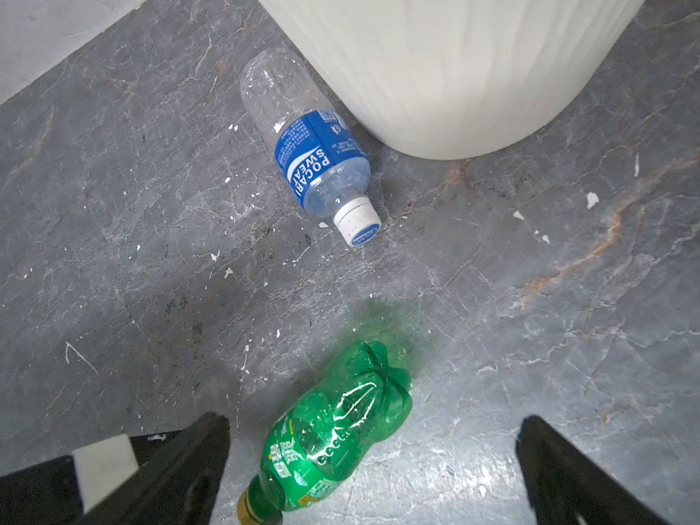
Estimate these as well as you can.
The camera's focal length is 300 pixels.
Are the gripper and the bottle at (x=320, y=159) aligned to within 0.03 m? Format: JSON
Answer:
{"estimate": false}
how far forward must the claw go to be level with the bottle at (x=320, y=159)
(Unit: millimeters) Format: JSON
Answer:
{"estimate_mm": 153}
